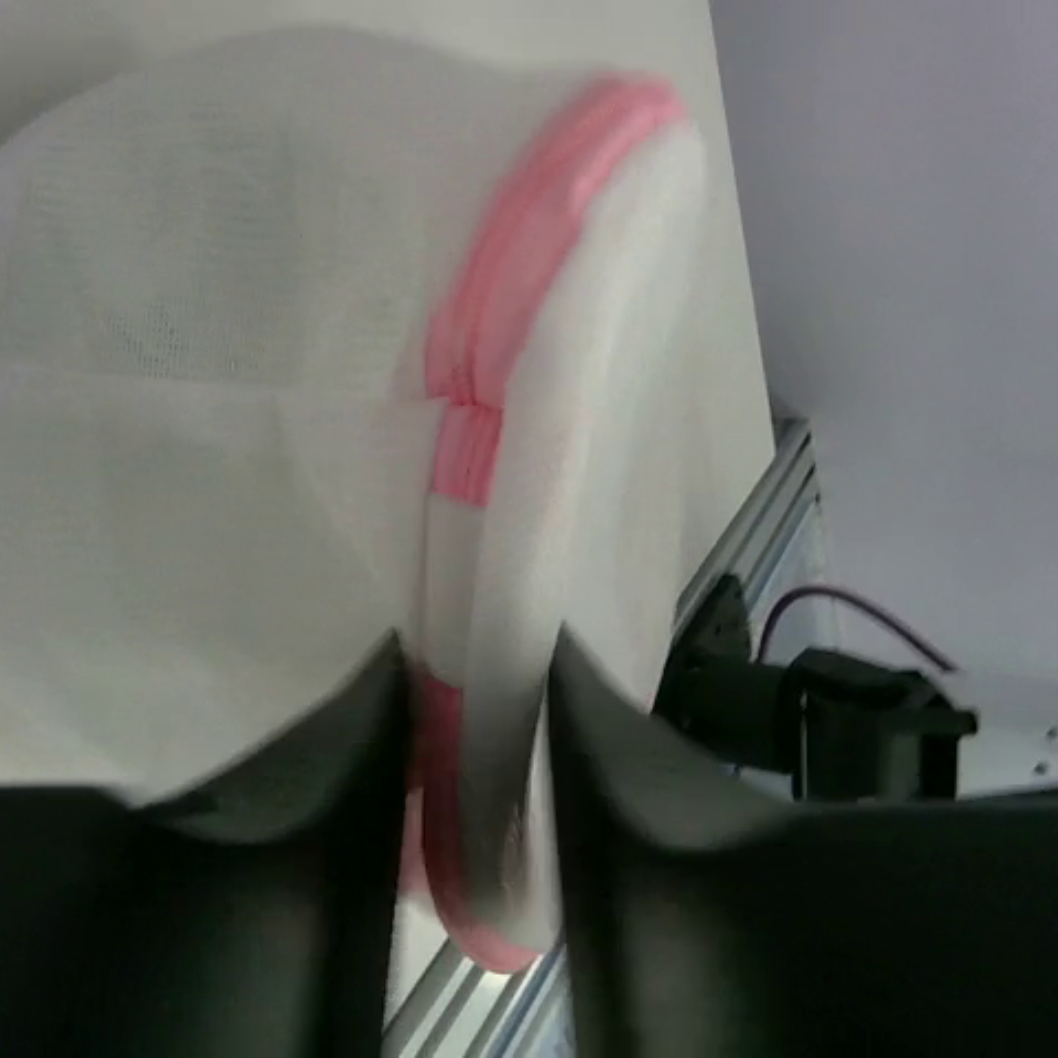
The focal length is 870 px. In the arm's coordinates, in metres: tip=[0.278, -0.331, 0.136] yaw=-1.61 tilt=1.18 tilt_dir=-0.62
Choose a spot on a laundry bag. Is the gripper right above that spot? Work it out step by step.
Laundry bag: pixel (296, 358)
Spot straight below the gripper: (90, 608)
Error right in the picture ~ -0.005 m (measured in the arm's xy plane; from this camera angle, the point appears right of the landing spot)
Error up in the picture ~ 0.054 m
Picture right, in the arm's axes = (cos(yaw), sin(yaw)) = (cos(-1.61), sin(-1.61)) = (-0.039, -0.999)
Picture up, in the arm's axes = (-sin(yaw), cos(yaw)) = (0.999, -0.039)
Move = error right * picture right + error up * picture up = -0.005 * (-0.039, -0.999) + 0.054 * (0.999, -0.039) = (0.054, 0.003) m
Target = tip + move = (0.278, -0.331) + (0.054, 0.003) = (0.332, -0.328) m
Length of the move = sqrt(0.054**2 + 0.003**2) = 0.054 m
Lined up (within 0.02 m)? 0.054 >= 0.02, so no
